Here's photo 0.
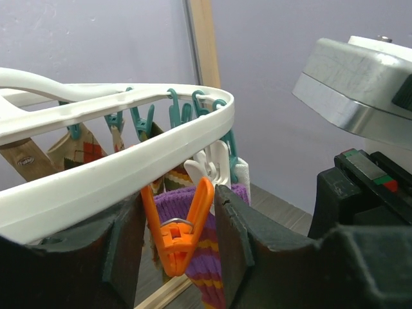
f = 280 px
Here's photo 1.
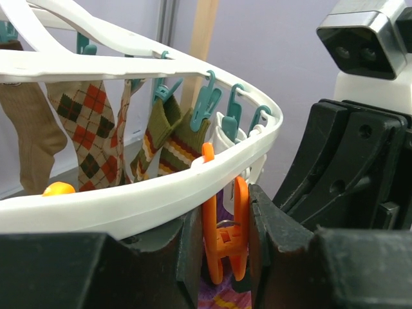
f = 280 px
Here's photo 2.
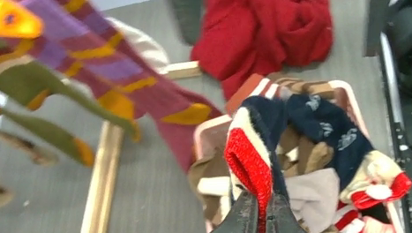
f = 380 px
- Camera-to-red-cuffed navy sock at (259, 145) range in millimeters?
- 134 mm.
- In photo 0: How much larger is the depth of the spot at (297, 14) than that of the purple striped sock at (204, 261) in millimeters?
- 290 mm.
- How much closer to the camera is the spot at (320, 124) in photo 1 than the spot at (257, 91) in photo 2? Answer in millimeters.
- 330 mm.
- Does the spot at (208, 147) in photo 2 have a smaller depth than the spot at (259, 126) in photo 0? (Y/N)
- Y.
